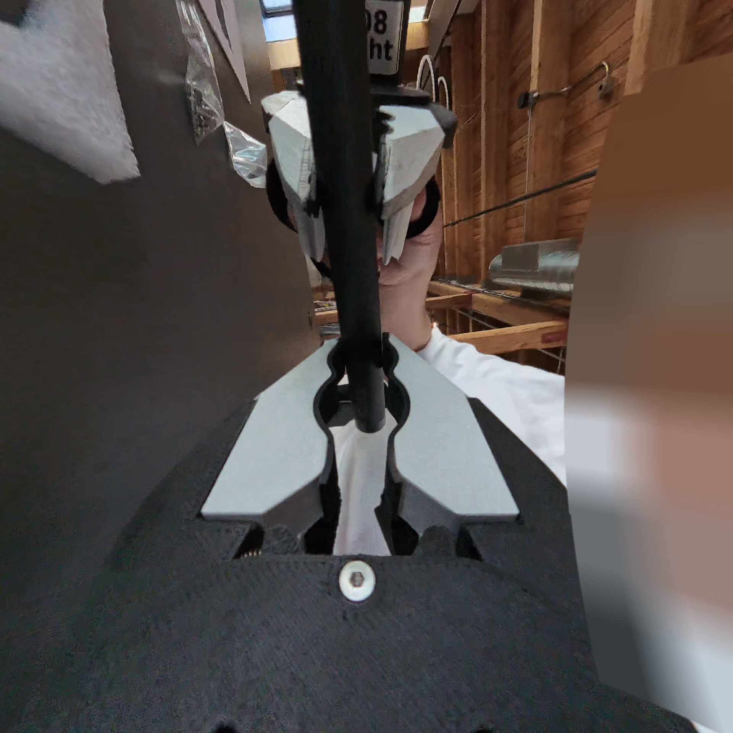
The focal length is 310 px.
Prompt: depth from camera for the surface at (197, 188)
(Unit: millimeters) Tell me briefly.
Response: Around 182mm.

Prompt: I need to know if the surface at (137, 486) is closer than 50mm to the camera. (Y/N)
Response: N

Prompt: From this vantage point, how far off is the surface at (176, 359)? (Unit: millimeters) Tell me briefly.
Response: Its depth is about 139mm.

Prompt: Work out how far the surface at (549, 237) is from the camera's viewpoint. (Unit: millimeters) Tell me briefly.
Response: Maybe 3447mm.

